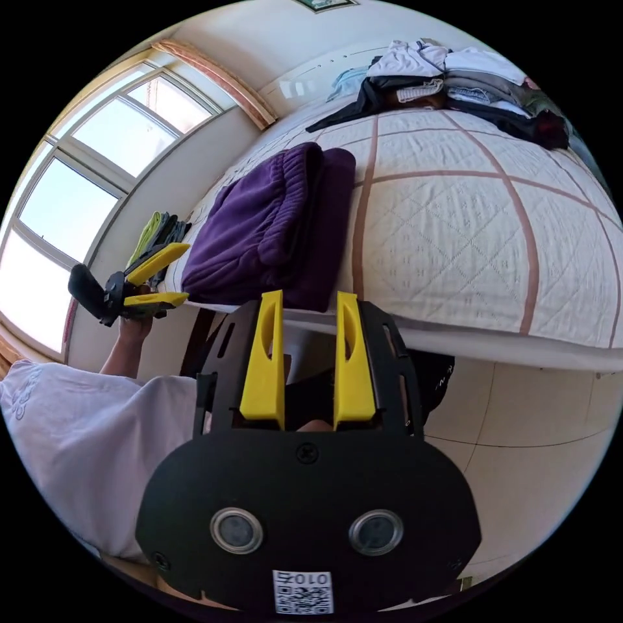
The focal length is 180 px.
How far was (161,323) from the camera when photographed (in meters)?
1.002

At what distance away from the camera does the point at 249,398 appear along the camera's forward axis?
0.063m

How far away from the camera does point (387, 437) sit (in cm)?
4.8

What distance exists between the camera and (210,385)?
0.223ft

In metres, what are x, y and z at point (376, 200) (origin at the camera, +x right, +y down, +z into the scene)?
(0.069, -0.126, 0.165)

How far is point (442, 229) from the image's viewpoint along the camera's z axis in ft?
0.404

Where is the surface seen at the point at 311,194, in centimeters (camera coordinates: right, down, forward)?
(-0.2, -12.6, 16.1)

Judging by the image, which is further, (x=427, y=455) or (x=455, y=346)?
(x=455, y=346)

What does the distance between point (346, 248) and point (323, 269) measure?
3.4 centimetres

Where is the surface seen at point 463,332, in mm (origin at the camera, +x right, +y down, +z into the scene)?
(156, 15, 151)

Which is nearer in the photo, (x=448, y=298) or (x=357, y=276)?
(x=448, y=298)

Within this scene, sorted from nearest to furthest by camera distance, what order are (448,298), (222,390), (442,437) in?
(222,390)
(448,298)
(442,437)

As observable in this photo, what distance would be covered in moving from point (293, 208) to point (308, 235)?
3.0 cm

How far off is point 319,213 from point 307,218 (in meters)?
0.017

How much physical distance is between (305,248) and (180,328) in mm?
1359

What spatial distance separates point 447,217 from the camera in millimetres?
121

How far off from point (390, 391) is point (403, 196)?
187 mm

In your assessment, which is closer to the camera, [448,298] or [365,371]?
[365,371]

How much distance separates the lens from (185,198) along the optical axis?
901mm

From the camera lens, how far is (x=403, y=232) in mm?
144

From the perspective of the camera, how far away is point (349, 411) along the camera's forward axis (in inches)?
2.38

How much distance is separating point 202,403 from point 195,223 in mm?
911

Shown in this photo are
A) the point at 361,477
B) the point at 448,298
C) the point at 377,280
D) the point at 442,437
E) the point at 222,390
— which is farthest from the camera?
the point at 442,437
